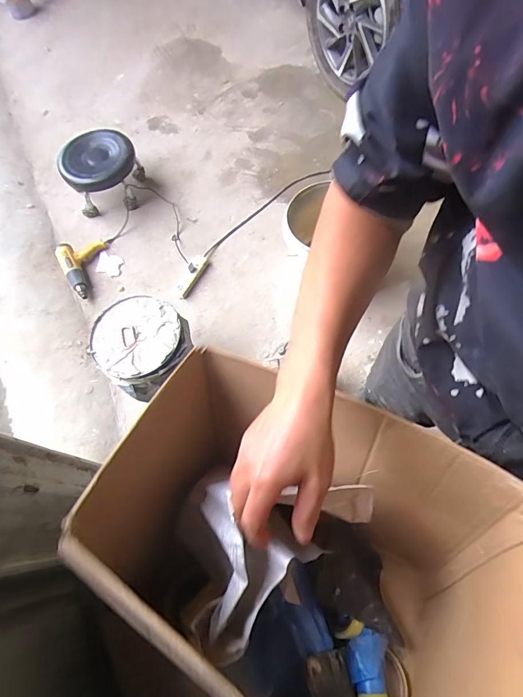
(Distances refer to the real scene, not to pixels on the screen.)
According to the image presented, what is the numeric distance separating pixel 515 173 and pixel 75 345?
60.97 inches

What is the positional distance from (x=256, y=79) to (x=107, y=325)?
181.8 cm

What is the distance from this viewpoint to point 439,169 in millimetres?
279

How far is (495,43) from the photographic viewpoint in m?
0.16

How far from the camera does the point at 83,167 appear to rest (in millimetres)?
1663

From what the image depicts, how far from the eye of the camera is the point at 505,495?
0.36 metres

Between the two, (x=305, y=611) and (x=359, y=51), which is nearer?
(x=305, y=611)

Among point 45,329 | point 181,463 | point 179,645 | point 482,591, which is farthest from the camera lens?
point 45,329

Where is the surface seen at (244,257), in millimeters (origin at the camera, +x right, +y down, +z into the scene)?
(-74, -382, 1610)

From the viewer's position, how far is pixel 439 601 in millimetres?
487

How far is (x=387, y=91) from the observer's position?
0.26 metres

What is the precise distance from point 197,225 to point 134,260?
31.7 centimetres

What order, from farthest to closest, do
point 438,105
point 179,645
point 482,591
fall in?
point 482,591, point 179,645, point 438,105

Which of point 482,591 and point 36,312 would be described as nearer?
point 482,591

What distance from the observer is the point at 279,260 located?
5.300 ft

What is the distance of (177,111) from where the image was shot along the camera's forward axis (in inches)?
82.67

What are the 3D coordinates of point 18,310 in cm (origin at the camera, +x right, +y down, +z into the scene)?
(-97.9, -15.3, 154.1)

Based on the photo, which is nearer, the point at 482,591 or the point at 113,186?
the point at 482,591

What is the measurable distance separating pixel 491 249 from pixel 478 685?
391 millimetres

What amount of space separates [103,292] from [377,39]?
1651 millimetres

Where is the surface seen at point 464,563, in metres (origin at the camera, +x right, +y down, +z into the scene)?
(0.236, 0.250, 0.445)

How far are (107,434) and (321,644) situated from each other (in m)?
1.05
